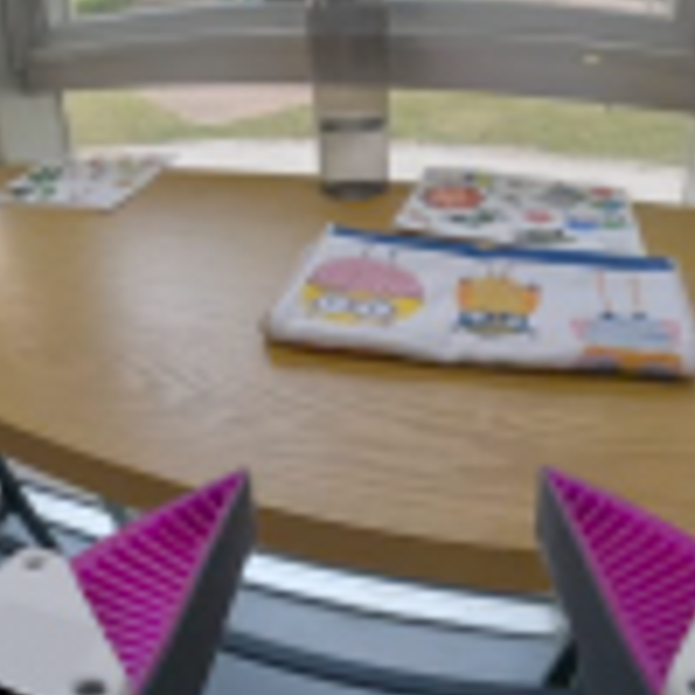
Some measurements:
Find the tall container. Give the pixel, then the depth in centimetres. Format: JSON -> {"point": [350, 72], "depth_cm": 47.8}
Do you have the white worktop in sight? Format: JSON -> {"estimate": false}
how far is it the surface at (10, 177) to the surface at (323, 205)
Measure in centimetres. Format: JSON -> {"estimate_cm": 43.3}
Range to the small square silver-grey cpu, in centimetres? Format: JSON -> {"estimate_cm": null}
